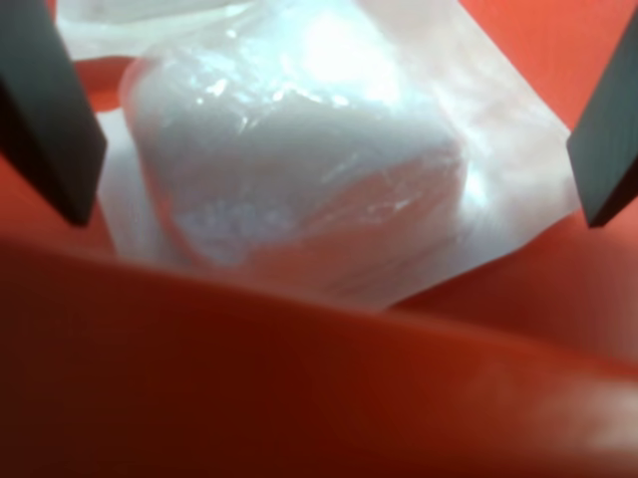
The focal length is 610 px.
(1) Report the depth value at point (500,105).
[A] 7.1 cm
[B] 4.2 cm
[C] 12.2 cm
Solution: [C] 12.2 cm
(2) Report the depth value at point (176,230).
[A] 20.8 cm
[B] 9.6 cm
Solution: [B] 9.6 cm
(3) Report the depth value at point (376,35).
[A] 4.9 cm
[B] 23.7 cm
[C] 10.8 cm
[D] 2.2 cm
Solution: [C] 10.8 cm
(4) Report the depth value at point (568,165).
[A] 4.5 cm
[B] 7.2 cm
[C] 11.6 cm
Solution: [C] 11.6 cm
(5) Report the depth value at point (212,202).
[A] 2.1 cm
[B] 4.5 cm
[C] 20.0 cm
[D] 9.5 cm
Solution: [D] 9.5 cm
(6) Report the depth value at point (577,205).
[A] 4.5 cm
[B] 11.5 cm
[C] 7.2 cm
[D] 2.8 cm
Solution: [B] 11.5 cm
